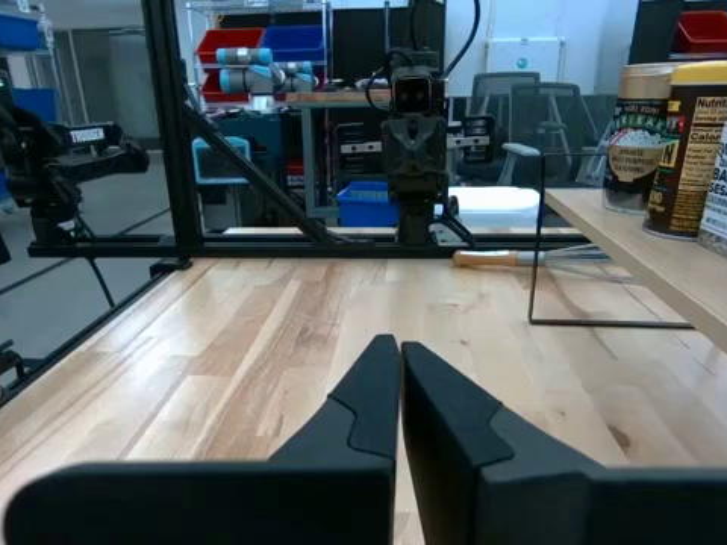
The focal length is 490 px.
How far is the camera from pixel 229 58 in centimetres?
239.6

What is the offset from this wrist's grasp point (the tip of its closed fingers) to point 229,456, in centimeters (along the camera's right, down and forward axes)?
(-10.5, 11.3, 24.0)

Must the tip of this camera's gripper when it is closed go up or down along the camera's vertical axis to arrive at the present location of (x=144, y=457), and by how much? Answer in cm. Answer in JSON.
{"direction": "down", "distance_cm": 11.4}

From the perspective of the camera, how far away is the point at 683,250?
305mm

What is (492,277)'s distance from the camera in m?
0.67

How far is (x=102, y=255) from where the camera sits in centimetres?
80.5

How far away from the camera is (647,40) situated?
280.9cm

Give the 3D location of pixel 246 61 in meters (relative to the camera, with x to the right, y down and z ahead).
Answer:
(-0.579, -1.040, 2.410)

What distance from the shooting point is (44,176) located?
0.73 metres

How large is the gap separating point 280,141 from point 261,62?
0.41 meters

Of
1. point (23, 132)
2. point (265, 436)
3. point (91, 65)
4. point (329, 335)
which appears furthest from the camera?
point (91, 65)

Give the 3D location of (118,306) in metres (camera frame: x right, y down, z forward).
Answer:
(-0.307, 0.043, 0.608)

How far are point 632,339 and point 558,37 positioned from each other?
159.87 inches

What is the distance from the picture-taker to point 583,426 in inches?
14.80

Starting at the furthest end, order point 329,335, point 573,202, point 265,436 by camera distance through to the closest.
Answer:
point 329,335, point 573,202, point 265,436

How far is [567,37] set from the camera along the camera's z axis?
3.86m

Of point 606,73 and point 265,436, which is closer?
point 265,436

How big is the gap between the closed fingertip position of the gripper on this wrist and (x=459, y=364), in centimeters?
37.2

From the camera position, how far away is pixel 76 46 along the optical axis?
383.0cm

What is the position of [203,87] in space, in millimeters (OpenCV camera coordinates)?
(-835, -967, 2548)

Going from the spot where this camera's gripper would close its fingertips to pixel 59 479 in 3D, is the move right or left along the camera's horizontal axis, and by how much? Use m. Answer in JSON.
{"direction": "left", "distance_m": 0.030}

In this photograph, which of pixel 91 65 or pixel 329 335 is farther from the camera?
pixel 91 65

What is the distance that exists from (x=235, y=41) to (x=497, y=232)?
216.0 centimetres

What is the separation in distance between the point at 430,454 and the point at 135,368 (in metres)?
0.45

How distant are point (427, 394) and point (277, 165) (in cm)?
271.9

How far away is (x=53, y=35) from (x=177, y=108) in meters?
4.11

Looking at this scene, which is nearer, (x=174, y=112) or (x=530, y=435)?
(x=530, y=435)
